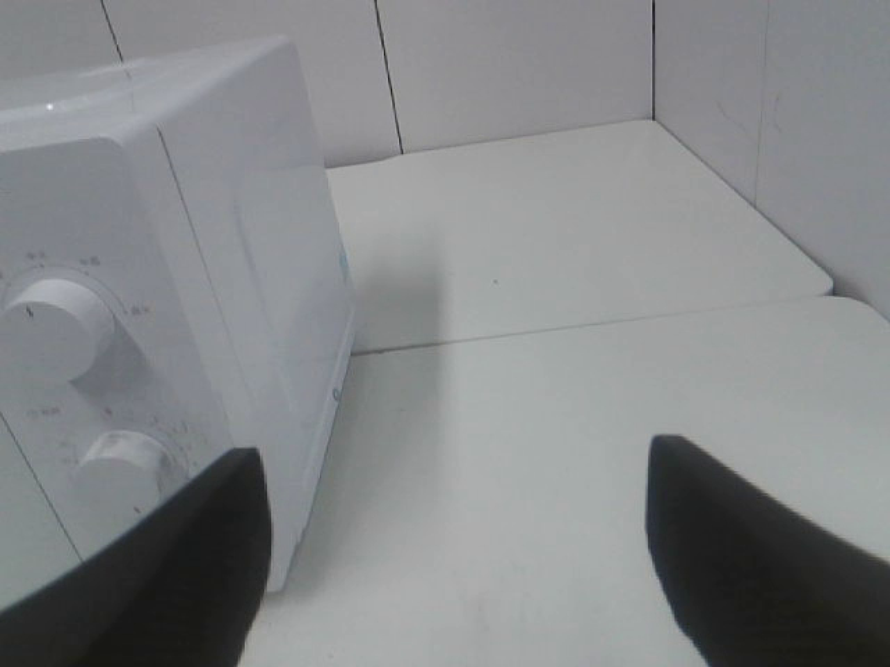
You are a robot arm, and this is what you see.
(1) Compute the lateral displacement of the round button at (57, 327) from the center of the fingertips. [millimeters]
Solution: left: 142 mm
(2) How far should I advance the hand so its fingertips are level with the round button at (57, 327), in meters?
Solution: approximately 0.14 m
